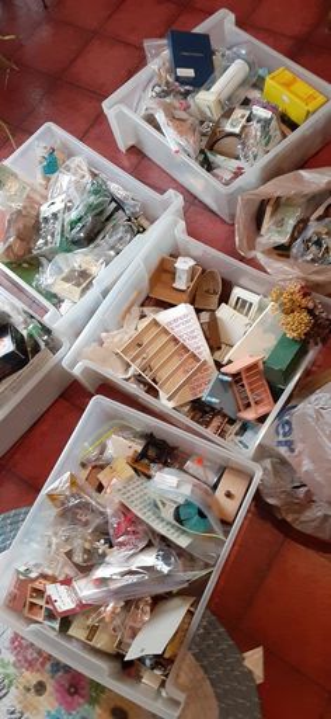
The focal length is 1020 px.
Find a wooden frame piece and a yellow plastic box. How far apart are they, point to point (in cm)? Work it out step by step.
Wooden frame piece: at (167, 364), depth: about 198.6 cm
Yellow plastic box: at (292, 94), depth: about 214.3 cm
Gap across the image: about 62.4 cm
Depth gap = 214.3 - 198.6 = 15.7 cm
Straight-line distance = sqrt(gap across the image^2 + depth gap^2) = sqrt(62.4^2 + 15.7^2) = 64.3 cm
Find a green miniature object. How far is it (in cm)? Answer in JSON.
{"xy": [284, 360], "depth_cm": 190.2}
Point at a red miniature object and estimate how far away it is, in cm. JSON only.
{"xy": [250, 388], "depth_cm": 192.6}
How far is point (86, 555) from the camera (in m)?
1.845
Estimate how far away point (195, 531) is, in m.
1.787
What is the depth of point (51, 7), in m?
2.612
